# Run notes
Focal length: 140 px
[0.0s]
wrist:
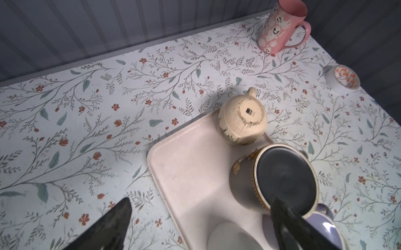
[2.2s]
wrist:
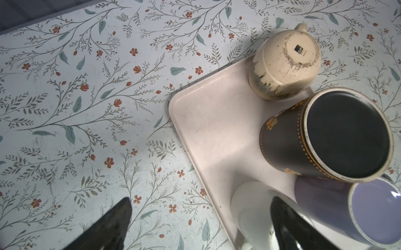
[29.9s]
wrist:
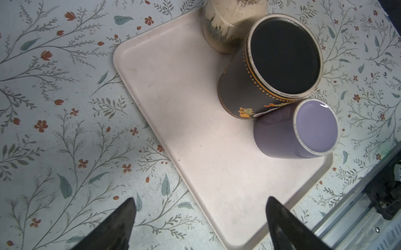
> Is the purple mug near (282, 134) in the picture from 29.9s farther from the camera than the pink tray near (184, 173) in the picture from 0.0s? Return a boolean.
false
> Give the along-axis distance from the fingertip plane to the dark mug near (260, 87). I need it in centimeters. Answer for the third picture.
9.8 cm
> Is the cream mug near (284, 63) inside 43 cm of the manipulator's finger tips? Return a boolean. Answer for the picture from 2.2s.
true
